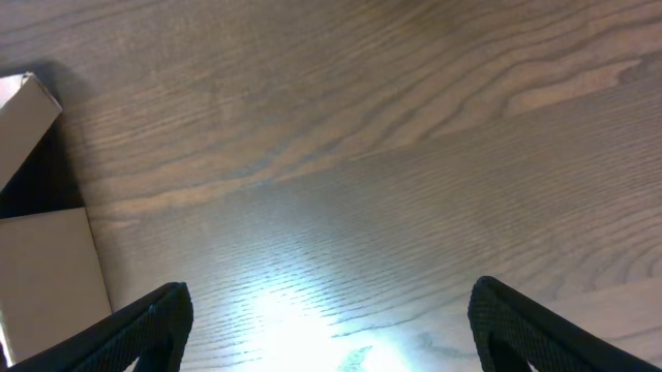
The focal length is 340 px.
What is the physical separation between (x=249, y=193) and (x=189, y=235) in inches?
2.91

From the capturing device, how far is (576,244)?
0.307 meters

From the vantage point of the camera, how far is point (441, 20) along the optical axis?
297 mm

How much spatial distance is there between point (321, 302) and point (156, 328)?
0.264 m

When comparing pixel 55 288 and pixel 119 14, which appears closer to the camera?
pixel 55 288

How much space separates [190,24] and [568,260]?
41.5 centimetres

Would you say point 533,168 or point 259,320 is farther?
point 259,320

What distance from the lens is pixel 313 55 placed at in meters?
0.307

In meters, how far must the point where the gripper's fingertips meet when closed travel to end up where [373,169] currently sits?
0.227

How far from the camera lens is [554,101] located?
0.298 m

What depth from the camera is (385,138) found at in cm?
31.0

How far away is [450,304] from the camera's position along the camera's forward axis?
32.0 centimetres

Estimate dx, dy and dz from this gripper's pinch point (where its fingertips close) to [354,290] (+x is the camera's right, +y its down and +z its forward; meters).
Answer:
(0.026, 0.068, 0.229)

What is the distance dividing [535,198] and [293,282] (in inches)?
9.44

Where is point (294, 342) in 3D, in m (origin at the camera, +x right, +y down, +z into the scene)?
(-0.034, 0.157, 0.333)

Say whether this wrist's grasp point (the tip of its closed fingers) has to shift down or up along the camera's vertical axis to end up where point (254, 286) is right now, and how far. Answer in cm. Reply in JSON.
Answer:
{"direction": "down", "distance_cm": 6.6}

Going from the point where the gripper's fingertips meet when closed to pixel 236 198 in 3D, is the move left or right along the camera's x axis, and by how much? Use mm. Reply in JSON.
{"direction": "left", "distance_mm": 88}

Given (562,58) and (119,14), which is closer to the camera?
(562,58)

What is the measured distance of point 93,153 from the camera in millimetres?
328

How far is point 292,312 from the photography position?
0.330 m

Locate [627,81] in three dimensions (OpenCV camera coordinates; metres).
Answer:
(0.263, -0.091, 0.292)

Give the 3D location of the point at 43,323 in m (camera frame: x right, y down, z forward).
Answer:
(-0.228, 0.112, 0.267)

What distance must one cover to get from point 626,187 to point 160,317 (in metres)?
0.381

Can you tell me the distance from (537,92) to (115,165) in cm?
40.3

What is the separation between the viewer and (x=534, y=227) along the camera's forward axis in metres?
0.308
